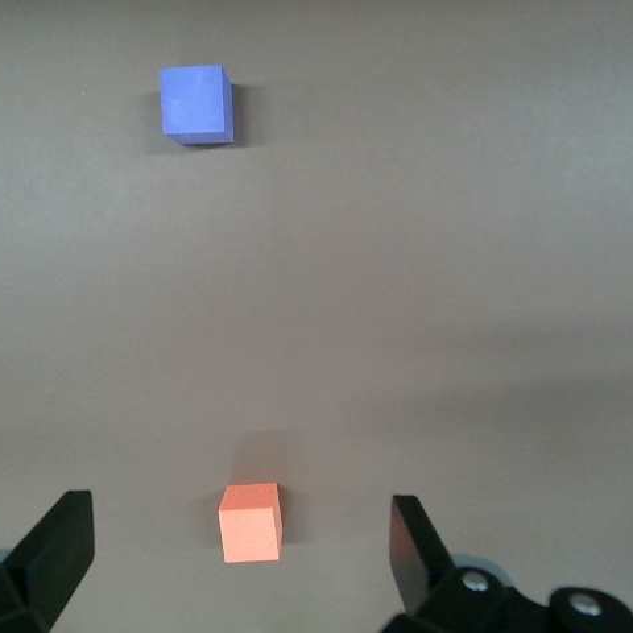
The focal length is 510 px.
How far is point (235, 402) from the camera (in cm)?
59.2
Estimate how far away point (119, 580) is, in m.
0.642
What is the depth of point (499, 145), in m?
0.528
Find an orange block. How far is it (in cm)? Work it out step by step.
Location: (251, 522)
Opposite edges: (249, 483), (249, 562)
Size in pixels = 562 - 483 = 79 px
Physical size ≈ 8.5 cm
Depth = focal length · physical size / size in pixels = 510 · 8.5 / 79 = 54.9 cm
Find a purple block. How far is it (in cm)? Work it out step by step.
Location: (197, 104)
Opposite edges: (195, 67), (198, 146)
Size in pixels = √((198 - 195)² + (146 - 67)²) = 79 px
Physical size ≈ 7.4 cm
Depth = focal length · physical size / size in pixels = 510 · 7.4 / 79 = 47.8 cm
